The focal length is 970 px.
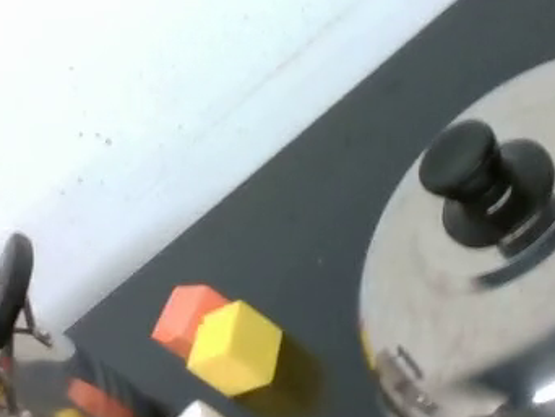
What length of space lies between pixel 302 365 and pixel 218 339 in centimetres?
4.3

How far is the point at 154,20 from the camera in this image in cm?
63.9

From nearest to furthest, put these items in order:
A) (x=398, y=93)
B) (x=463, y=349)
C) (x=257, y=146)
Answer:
(x=463, y=349)
(x=398, y=93)
(x=257, y=146)

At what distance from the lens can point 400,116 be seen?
49.0 cm

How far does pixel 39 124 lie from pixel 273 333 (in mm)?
303

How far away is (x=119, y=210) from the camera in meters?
0.741

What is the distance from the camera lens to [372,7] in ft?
2.130

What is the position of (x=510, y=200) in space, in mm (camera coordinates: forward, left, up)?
(350, -82, 3)

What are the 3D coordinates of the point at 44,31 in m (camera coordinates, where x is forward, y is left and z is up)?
(0.637, 0.154, 0.117)

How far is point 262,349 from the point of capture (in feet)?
1.481

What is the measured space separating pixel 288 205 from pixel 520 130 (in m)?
0.166

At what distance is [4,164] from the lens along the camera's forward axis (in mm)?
704

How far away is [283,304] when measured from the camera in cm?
46.9

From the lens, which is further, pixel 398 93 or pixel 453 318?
pixel 398 93

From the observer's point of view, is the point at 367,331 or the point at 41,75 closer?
the point at 367,331

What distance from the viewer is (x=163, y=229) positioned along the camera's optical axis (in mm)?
756

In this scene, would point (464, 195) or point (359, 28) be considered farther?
point (359, 28)

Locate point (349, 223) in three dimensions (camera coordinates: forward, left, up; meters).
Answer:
(0.469, -0.034, -0.007)

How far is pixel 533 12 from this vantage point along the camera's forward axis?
458mm

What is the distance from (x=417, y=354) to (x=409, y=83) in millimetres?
185

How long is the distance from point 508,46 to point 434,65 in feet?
0.150

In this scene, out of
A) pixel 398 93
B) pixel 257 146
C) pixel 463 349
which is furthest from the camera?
pixel 257 146

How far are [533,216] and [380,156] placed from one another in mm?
146
